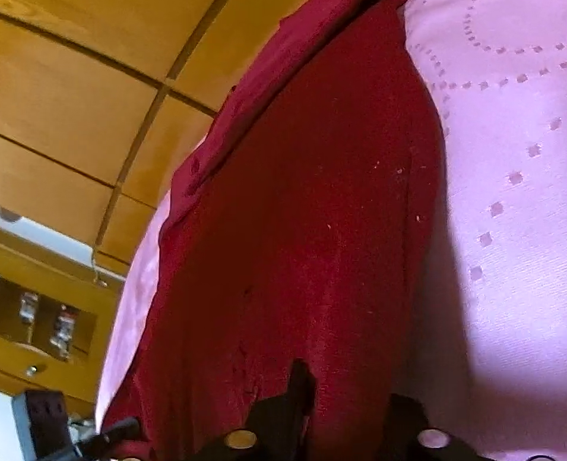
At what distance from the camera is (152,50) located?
2.022 feet

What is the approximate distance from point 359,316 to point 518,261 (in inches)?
2.02

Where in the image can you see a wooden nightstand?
(1, 311)

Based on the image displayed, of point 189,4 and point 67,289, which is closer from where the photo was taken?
point 189,4

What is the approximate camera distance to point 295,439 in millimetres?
75

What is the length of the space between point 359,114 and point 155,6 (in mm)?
580

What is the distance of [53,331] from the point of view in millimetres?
2935

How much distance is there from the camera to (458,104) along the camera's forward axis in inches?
5.55

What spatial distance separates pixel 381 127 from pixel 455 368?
10.4 centimetres

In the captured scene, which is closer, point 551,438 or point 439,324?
point 551,438

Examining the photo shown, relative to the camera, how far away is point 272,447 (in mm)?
73

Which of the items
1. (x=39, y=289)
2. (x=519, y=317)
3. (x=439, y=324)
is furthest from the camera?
(x=39, y=289)

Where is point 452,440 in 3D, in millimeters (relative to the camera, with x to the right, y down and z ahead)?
(37, 46, 65)

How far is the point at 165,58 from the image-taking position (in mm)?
634

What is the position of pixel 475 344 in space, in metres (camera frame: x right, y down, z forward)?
(0.057, 0.033, 0.094)

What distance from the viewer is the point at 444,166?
0.131 meters

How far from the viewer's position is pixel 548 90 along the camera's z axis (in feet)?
0.336

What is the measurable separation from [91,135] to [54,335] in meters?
3.019

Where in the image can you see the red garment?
(310, 217)
